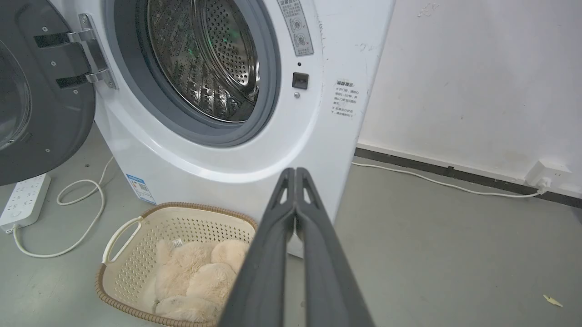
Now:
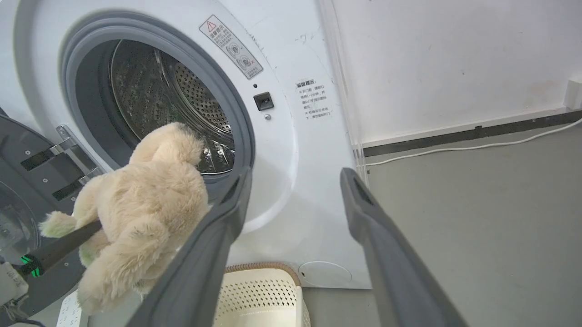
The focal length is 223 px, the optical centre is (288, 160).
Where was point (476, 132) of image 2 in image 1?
[447, 170]
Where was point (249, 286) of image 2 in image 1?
[212, 226]
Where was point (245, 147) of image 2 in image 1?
[263, 112]
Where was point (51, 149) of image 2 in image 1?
[68, 34]
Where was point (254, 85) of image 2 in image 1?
[299, 63]
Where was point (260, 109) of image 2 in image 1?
[293, 85]
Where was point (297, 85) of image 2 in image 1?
[337, 82]
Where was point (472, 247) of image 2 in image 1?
[403, 259]
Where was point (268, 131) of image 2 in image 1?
[291, 107]
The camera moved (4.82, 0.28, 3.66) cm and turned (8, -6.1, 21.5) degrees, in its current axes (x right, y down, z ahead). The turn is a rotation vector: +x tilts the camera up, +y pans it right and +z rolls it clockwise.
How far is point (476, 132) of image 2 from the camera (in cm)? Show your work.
In image 1: (447, 170)
Lens distortion: too large to triangulate
Depth by eye: about 74.3 cm
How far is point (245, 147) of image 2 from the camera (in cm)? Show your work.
In image 1: (263, 112)
Lens distortion: small
Without the rotation = (263, 112) rotated by (-8, 6.1, -21.5) degrees = (277, 151)
Shift in x = 277 - 245 = 32 px
Pixels from centre = 277 - 288 = -11 px
Depth = (focal length * move right - pixels from centre * move ahead) / shift = (223 * 4.82 - (-11) * 3.66) / 32 = (1074.86 - (-40.26)) / 32 = 1115.12 / 32 = 34.8 cm
